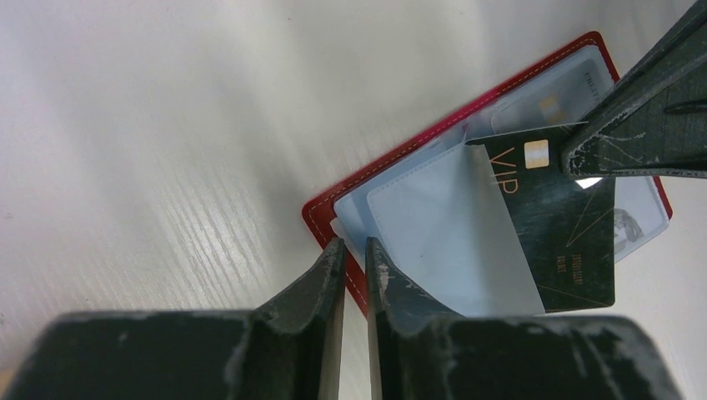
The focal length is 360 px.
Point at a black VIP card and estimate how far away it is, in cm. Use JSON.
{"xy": [560, 207], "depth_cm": 14.6}
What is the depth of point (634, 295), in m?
0.187
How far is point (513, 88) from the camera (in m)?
0.161
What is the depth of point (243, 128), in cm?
14.3
